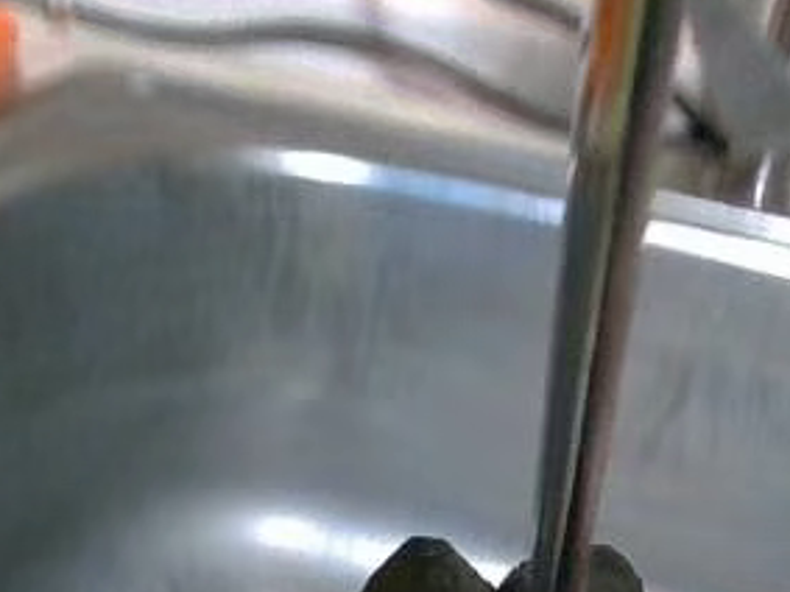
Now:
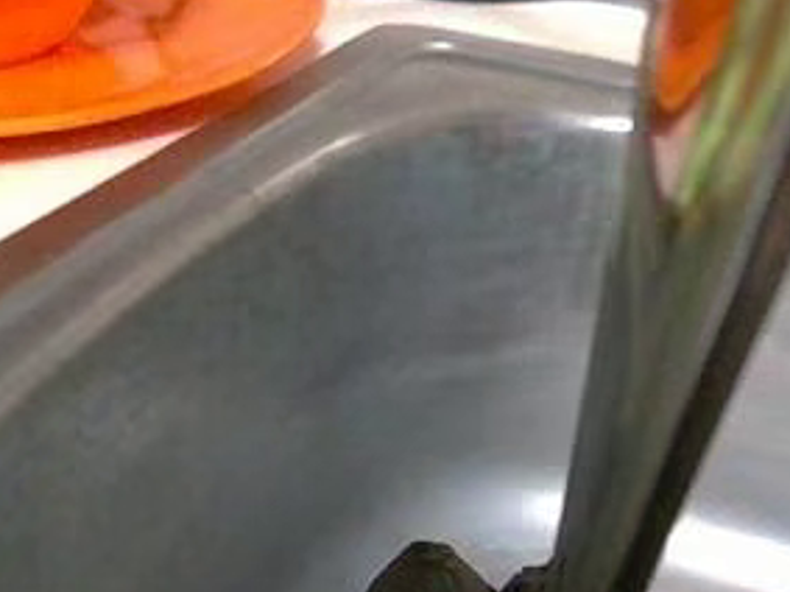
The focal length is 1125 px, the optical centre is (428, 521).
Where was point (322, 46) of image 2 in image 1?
[22, 78]
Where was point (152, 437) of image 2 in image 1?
out of view
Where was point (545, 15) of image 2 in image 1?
[257, 56]
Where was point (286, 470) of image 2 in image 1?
out of view
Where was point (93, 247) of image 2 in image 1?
out of view
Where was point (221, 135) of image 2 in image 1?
out of view
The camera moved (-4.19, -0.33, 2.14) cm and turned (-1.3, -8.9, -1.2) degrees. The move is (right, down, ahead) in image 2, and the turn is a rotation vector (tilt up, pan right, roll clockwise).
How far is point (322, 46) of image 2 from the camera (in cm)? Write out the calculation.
Match in image 1: (22, 78)
Lens distortion: small
Without the rotation = (22, 78) rotated by (1.3, 8.9, 1.2) degrees = (217, 61)
Parallax in x = 217 - 322 = -105 px
Pixels from centre = 217 - 428 = -211 px
Depth = (focal length · move right - pixels from centre · move ahead) / parallax = (1125 · (-4.19) - (-211) · 2.14) / (-105) = (-4713.75 - (-451.54)) / (-105) = -4262.21 / (-105) = 40.6 cm
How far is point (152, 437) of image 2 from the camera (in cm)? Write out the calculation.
Match in image 1: out of view, so can't triangulate
Depth by eye ≈ 27.5 cm
